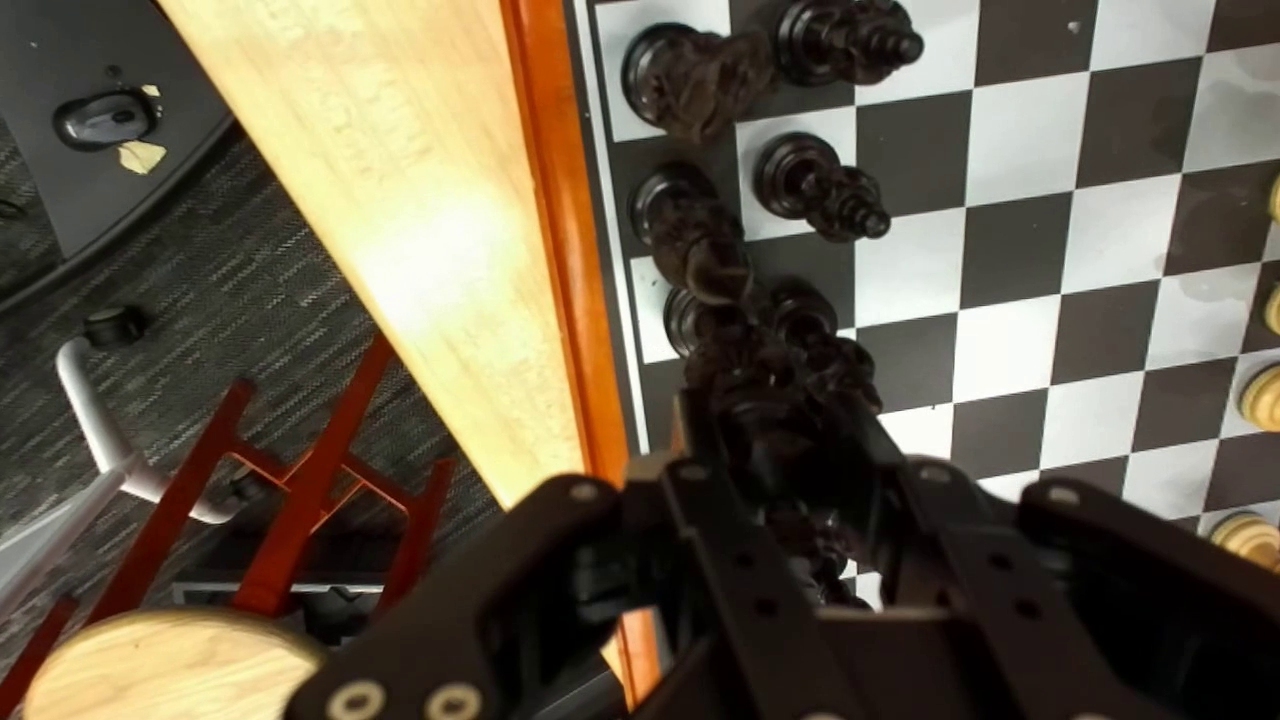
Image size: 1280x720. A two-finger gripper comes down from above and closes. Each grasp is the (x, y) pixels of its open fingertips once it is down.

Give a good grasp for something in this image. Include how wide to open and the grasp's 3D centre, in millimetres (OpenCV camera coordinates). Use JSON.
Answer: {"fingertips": [[742, 157], [911, 235]], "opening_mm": 57, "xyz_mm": [54, -47, 211]}

